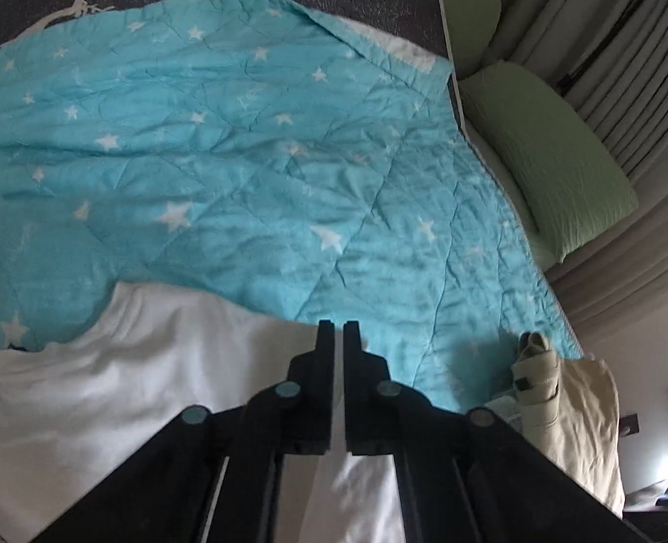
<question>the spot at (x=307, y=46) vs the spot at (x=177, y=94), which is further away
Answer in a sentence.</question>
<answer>The more distant is the spot at (x=307, y=46).</answer>
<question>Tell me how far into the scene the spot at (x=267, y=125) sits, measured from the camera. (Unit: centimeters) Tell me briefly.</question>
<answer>Somewhere near 33.3 centimetres.</answer>
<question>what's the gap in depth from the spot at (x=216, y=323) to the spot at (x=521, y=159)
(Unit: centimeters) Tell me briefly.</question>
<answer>42.7 centimetres.</answer>
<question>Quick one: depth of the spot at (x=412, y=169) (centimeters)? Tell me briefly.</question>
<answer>Roughly 35.6 centimetres.</answer>
